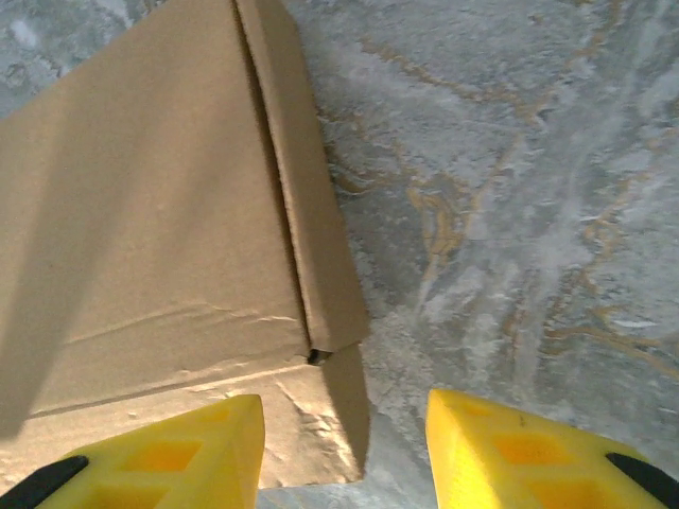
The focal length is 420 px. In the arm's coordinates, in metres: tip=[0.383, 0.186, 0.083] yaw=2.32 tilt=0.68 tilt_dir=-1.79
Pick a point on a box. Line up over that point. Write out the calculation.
Box: at (177, 276)
Where the gripper would land: (418, 366)
Offset right in the image ~ -0.073 m
Offset up in the image ~ 0.035 m
Image right, in the arm's axes = (cos(yaw), sin(yaw)) = (cos(2.32), sin(2.32)) = (-0.681, 0.732)
Image up, in the arm's axes = (-sin(yaw), cos(yaw)) = (-0.732, -0.681)
Move = offset right * image right + offset up * image up = -0.073 * (-0.681, 0.732) + 0.035 * (-0.732, -0.681) = (0.024, -0.077) m
Target = tip + move = (0.383, 0.186) + (0.024, -0.077) = (0.407, 0.109) m
Length of the move = sqrt(0.024**2 + (-0.077)**2) = 0.081 m
Lined up already (within 0.02 m)? 0.081 >= 0.02, so no
